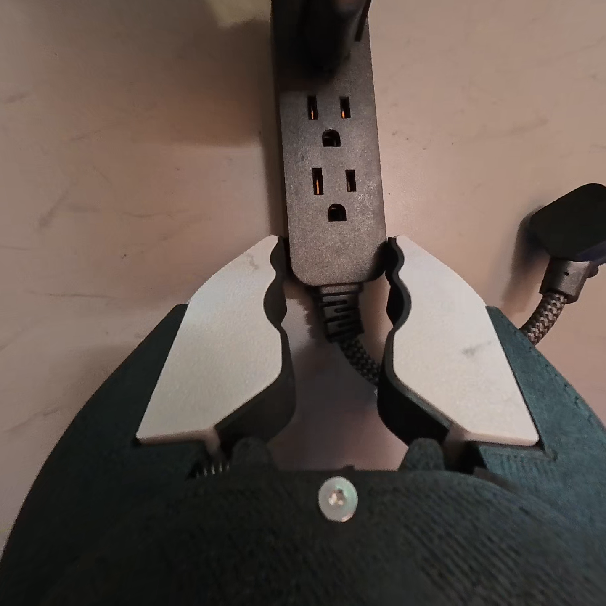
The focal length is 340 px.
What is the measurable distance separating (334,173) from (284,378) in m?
0.084

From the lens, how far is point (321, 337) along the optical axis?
5.93 inches

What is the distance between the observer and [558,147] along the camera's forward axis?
15.6cm

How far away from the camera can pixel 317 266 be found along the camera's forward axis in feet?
0.414

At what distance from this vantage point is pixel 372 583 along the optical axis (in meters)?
0.046

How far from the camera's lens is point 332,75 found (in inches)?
4.85

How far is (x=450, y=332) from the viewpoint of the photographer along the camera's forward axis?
0.270 feet

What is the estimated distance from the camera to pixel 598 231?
12.6cm

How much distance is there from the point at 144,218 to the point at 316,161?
0.073 meters

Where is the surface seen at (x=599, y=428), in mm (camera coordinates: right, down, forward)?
(56, 23, 61)

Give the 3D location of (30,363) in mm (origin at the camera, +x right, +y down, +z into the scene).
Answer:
(-99, 20, 141)

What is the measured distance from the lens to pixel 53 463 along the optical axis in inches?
2.62

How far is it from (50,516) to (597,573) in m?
0.077

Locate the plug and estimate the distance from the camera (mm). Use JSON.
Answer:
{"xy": [326, 16], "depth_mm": 96}
